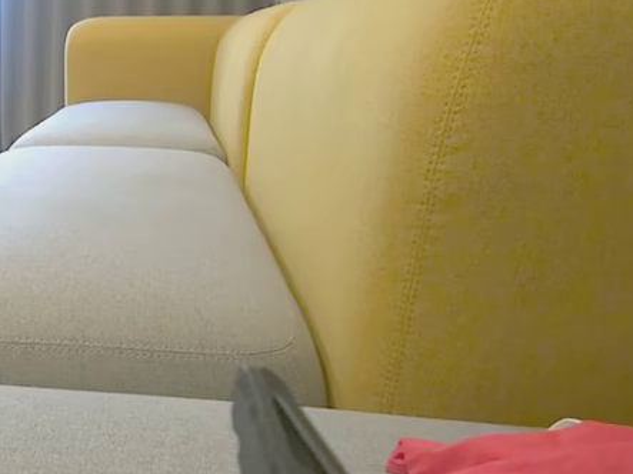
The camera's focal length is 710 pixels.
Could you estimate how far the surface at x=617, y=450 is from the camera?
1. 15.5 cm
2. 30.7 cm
2
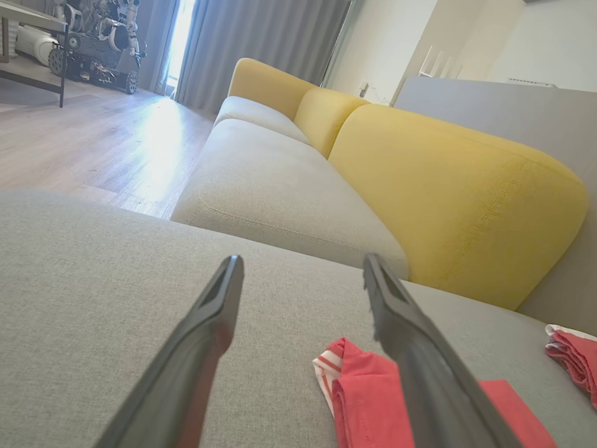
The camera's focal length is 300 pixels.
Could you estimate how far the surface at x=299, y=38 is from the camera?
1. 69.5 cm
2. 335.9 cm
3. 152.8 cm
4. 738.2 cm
2
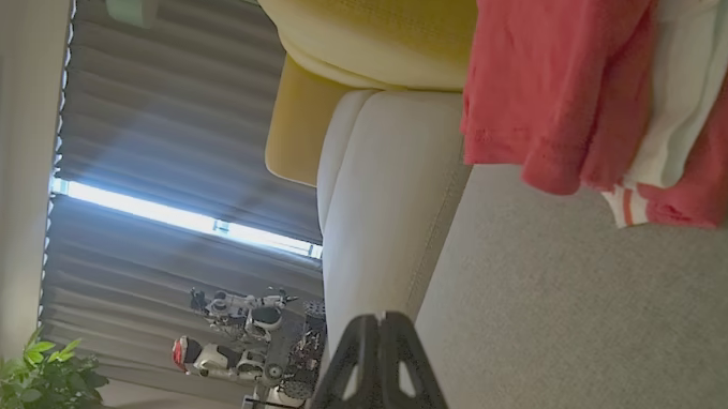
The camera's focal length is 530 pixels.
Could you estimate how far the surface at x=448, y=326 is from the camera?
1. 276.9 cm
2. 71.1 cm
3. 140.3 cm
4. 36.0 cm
4
